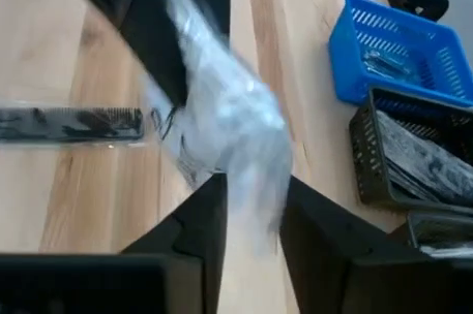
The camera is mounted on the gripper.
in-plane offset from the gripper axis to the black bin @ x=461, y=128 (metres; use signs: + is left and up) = -0.249, -0.070
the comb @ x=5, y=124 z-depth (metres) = 0.245
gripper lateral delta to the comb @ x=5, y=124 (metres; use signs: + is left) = +0.169
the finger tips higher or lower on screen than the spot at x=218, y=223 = higher
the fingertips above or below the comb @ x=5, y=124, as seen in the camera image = below
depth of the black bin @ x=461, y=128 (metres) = 0.360
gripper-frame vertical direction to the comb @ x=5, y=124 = down
